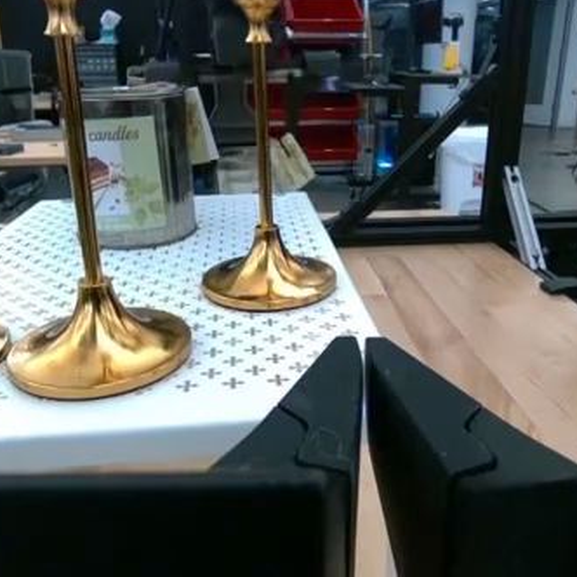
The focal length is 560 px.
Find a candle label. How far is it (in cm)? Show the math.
Pixel: (124, 159)
Opposite edges: (118, 118), (133, 230)
Apparent size = sqrt((133 - 118)^2 + (230 - 118)^2) = 113 px
Real size: about 6.3 cm
Depth = focal length * real size / apparent size = 560 * 6.3 / 113 = 31.2 cm
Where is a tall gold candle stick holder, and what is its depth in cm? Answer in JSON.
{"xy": [108, 350], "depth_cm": 19.6}
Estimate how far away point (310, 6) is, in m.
3.556
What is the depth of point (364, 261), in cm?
72.5
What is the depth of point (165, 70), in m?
0.505
